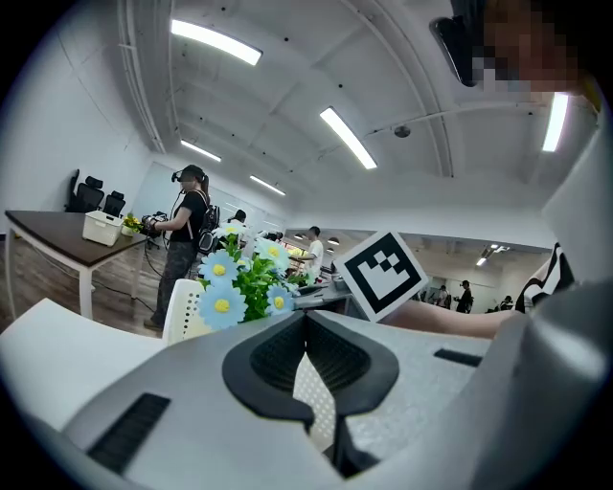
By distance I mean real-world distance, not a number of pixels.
Operator: Please give distance of the spot at <224, 148> from the spot at <310, 114>.
Robot: ~3.21 m.
Operator: Estimate depth: the spot at <310, 114>.
Robot: ~2.28 m.
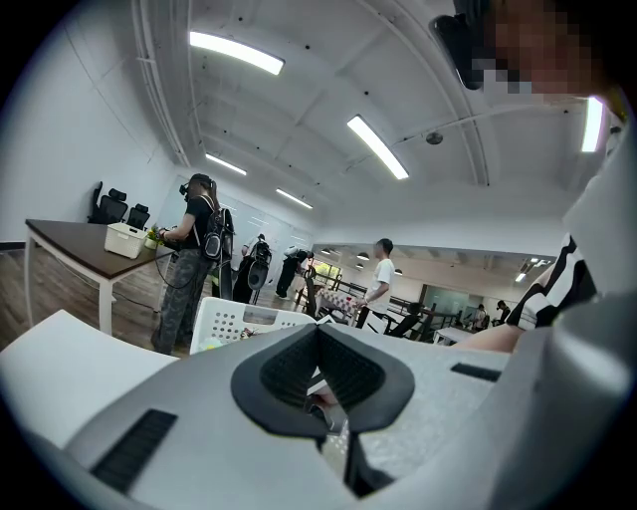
Operator: Please give distance of the spot at <370, 168> from the spot at <455, 210>.
Robot: ~2.08 m.
Operator: Estimate depth: the spot at <311, 186>.
Robot: ~4.71 m.
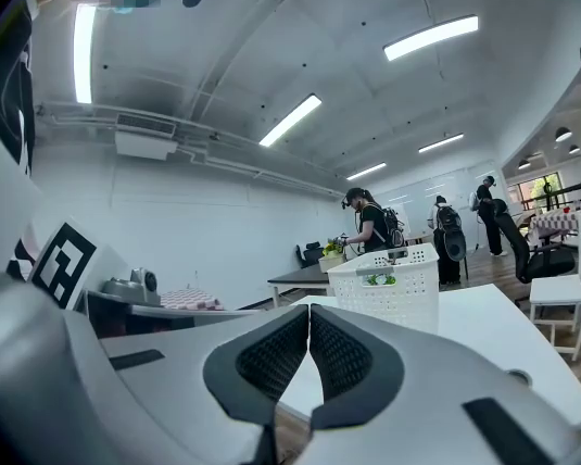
Operator: Please give distance of the spot at <313, 250> from the spot at <325, 214>.
Robot: ~1.94 m.
Operator: Estimate depth: the spot at <325, 214>.
Robot: ~5.33 m.
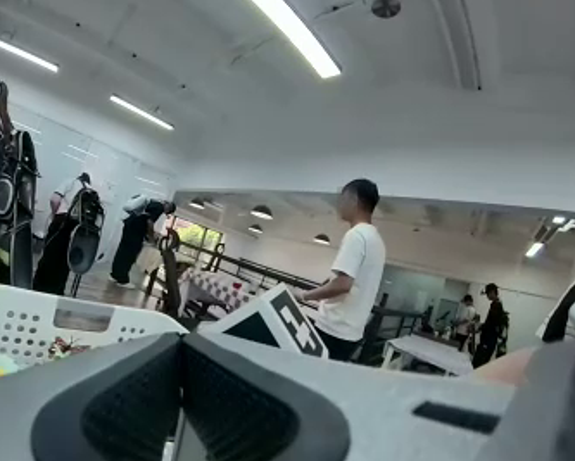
Operator: Please give distance of the spot at <351, 90> from the spot at <247, 76>.
Robot: ~1.56 m.
Operator: Estimate depth: the spot at <385, 109>.
Robot: ~3.31 m.
